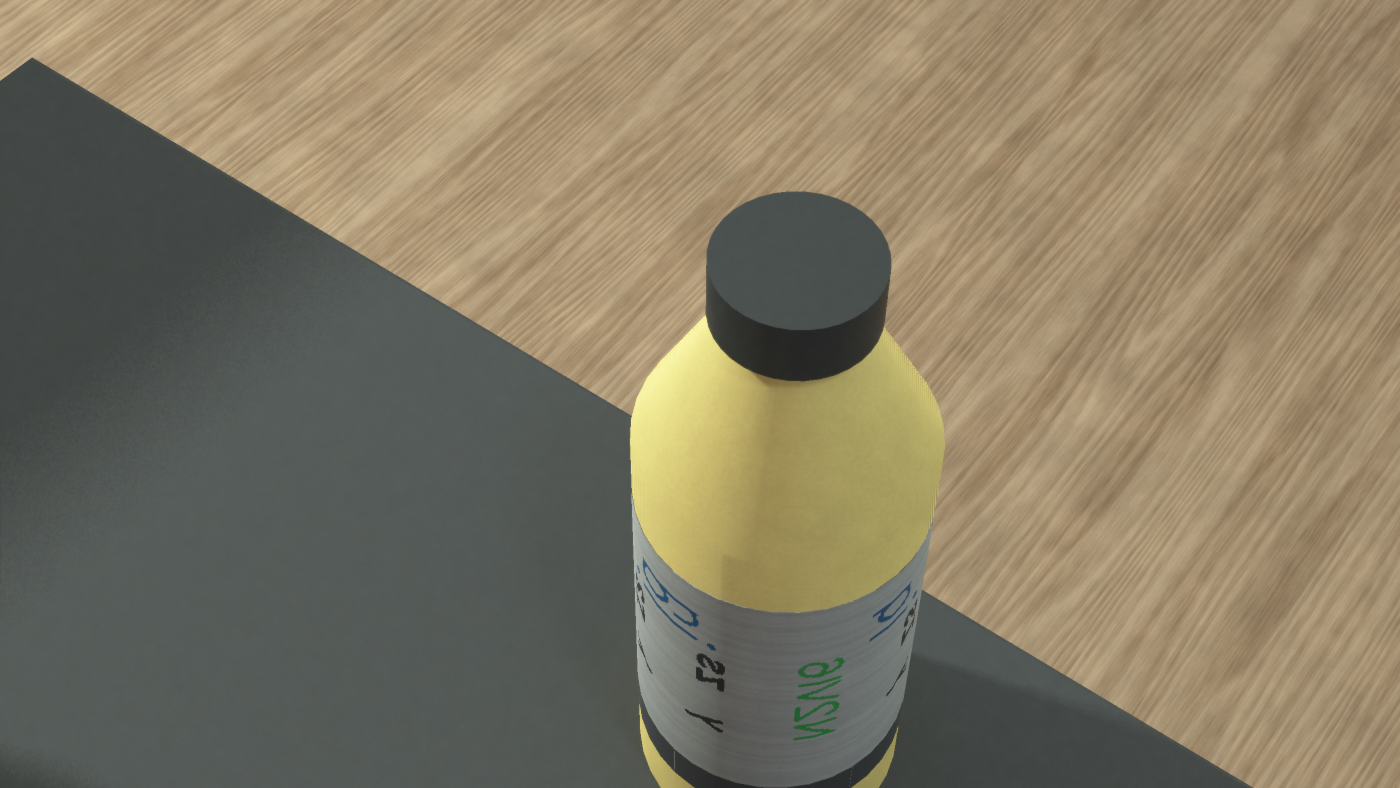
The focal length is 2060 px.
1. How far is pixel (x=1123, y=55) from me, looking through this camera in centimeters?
approximately 193.9 cm
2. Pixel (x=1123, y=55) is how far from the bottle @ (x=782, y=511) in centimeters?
approximately 167.0 cm
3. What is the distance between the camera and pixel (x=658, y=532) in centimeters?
approximately 36.6 cm
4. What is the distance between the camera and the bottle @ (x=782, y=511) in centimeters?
approximately 34.8 cm
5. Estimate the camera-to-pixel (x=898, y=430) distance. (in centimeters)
approximately 35.2 cm
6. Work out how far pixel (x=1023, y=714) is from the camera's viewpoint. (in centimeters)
approximately 45.7 cm
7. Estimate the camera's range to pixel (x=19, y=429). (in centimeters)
approximately 50.4 cm
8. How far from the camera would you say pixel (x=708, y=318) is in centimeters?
approximately 33.9 cm
